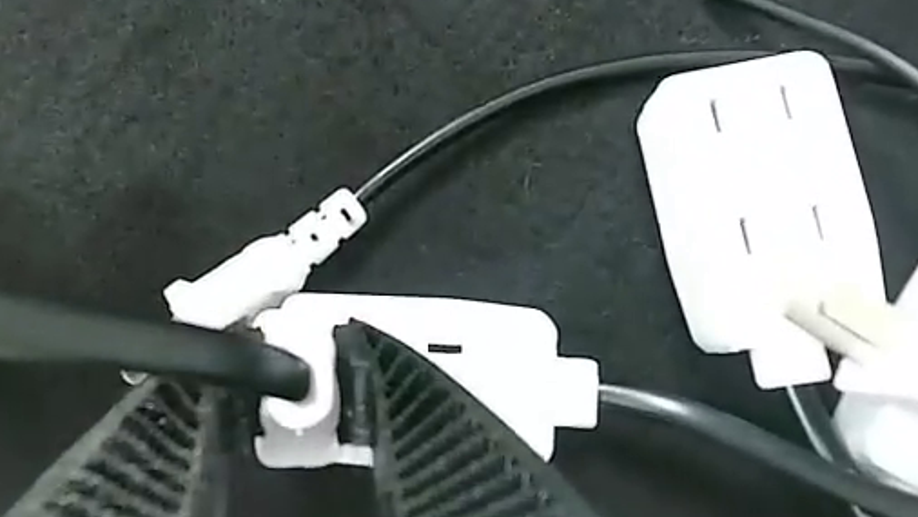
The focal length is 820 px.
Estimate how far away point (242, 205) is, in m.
0.172
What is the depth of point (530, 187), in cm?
16.6
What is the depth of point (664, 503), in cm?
15.4
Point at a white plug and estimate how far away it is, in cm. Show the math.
Pixel: (751, 162)
Edges: (730, 66), (802, 383)
Size in the image = √((802 − 730)² + (383 − 66)²) = 325 px
Physical size ≈ 5.6 cm
Depth = focal length × physical size / size in the image = 820 × 5.6 / 325 = 14.1 cm
